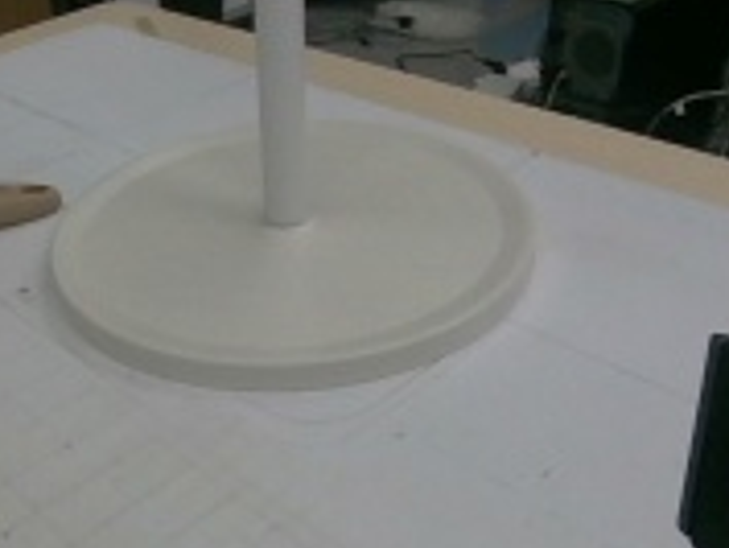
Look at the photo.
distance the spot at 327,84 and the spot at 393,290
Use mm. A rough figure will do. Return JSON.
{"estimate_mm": 269}

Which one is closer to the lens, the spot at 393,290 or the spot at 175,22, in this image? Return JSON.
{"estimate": "spot at 393,290"}

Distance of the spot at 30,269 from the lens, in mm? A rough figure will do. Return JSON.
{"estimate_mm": 384}

